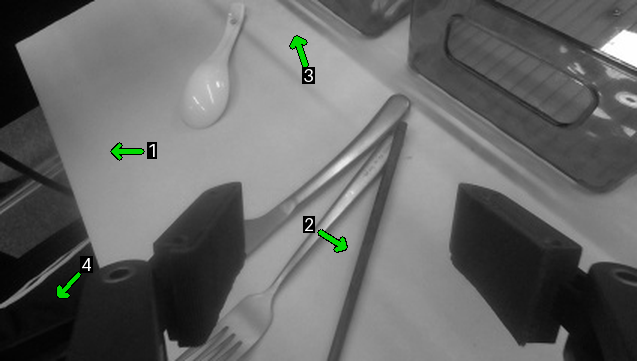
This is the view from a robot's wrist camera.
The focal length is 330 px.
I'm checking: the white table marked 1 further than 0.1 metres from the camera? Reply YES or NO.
YES
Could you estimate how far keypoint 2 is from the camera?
0.193 metres.
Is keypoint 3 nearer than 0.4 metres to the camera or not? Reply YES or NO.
YES
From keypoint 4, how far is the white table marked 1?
Around 0.126 metres, point to point.
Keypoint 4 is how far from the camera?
0.265 metres, roughly.
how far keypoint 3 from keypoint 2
It comes to 0.187 metres.
